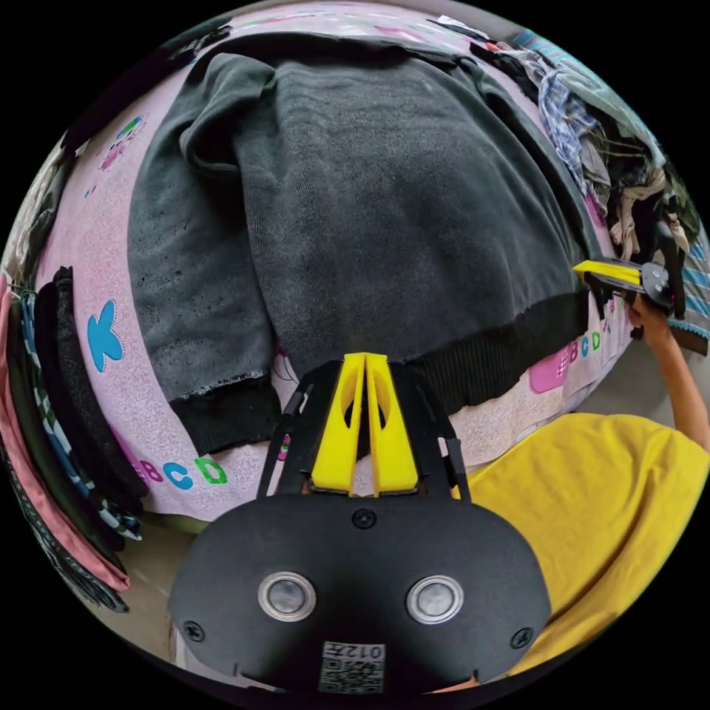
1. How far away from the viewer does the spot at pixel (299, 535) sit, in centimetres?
4.2 centimetres
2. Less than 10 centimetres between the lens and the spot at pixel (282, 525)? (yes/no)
yes
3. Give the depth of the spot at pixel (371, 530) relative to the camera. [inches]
1.7 inches
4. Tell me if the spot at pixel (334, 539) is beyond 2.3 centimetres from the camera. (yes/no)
yes
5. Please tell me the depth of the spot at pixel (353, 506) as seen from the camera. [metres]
0.049 metres
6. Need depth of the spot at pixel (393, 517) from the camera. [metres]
0.046 metres
